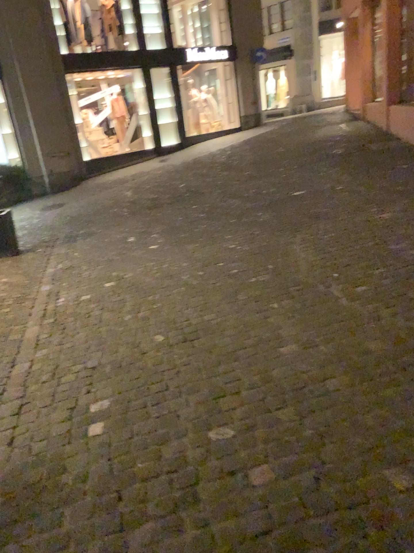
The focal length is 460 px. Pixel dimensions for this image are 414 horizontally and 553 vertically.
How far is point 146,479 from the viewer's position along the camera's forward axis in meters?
1.83

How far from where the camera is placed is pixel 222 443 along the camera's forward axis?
195cm

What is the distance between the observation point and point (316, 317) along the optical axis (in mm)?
2855

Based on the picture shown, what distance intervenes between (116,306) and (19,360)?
883mm

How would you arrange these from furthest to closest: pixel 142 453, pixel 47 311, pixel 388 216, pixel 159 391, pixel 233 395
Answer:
pixel 388 216 > pixel 47 311 > pixel 159 391 > pixel 233 395 > pixel 142 453

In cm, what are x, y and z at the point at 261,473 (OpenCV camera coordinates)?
(21, 77, 175)

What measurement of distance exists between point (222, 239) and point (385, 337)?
2.69 meters

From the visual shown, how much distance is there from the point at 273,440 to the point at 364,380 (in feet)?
1.85

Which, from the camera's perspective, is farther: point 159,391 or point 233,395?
point 159,391

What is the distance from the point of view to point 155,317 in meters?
3.40

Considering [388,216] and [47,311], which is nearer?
[47,311]

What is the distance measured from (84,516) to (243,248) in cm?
314

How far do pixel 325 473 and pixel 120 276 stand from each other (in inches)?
125

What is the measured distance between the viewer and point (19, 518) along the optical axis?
1759 millimetres

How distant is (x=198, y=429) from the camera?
206 centimetres

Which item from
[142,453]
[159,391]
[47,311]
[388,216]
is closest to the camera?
[142,453]

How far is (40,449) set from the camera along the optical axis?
85.4 inches

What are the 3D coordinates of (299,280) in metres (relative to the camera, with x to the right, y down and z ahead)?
(0.71, 0.08, 3.47)

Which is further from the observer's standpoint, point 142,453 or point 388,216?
point 388,216

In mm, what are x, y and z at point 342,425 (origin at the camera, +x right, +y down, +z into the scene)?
(570, 645, 1915)

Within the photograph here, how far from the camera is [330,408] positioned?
2031 millimetres

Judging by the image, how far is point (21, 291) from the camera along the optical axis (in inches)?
184

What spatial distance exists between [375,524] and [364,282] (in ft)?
6.43
